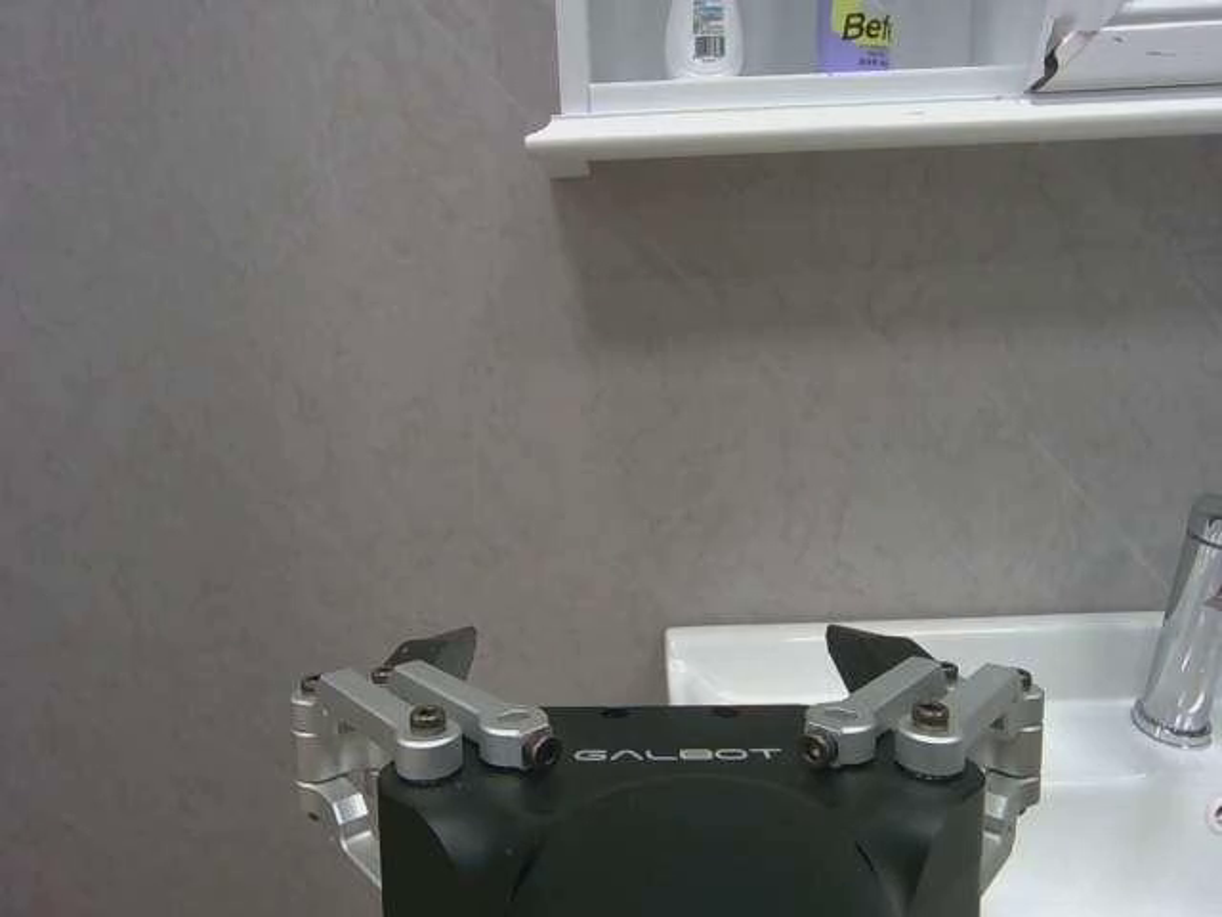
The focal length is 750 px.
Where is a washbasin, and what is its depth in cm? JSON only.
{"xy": [1121, 839], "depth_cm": 53.6}
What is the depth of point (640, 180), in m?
0.547
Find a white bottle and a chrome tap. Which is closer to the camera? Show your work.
White bottle: pixel (707, 27), depth ≈ 45.4 cm
Chrome tap: pixel (1173, 711), depth ≈ 56.9 cm
Compare the depths: 45.4 < 56.9
Closer: white bottle
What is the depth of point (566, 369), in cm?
58.5
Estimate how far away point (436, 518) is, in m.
0.622
